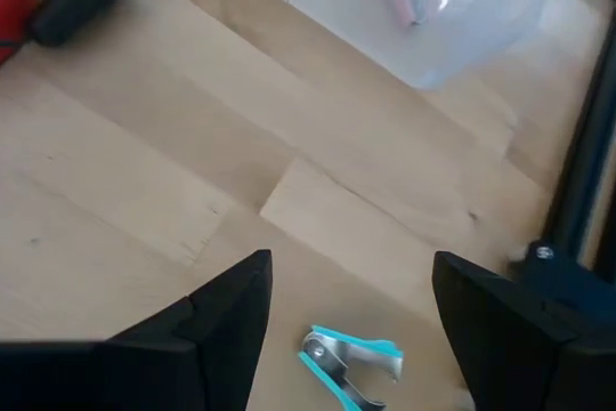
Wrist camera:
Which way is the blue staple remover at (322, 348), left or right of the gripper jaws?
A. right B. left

B

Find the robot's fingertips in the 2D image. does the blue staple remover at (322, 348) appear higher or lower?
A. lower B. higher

A

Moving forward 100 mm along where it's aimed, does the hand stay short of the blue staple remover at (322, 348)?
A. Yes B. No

B

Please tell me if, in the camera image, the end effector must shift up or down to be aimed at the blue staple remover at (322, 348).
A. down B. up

A

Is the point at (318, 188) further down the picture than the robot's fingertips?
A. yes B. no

B

